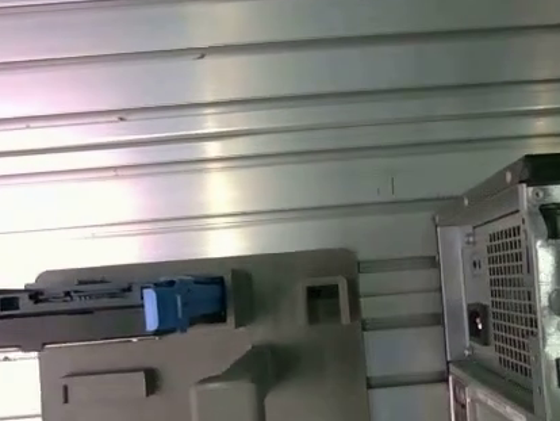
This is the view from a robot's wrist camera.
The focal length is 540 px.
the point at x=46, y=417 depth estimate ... 0.36 m.
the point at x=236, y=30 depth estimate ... 0.39 m.
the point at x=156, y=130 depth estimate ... 0.39 m.
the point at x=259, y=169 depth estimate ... 0.38 m.
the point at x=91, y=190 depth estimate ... 0.39 m.
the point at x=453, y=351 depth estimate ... 0.34 m.
